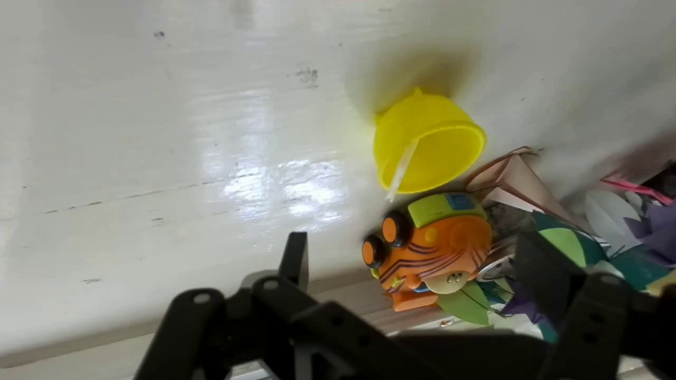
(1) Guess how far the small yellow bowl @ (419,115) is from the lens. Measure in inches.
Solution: ~7.2 inches
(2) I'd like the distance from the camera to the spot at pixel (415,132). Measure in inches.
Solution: ~7.0 inches
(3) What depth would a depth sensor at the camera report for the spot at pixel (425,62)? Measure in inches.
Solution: ~7.2 inches
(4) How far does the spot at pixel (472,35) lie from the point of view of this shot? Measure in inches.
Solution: ~7.0 inches
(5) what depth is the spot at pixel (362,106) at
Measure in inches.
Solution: ~7.9 inches
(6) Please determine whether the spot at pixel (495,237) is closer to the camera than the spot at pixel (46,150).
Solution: no
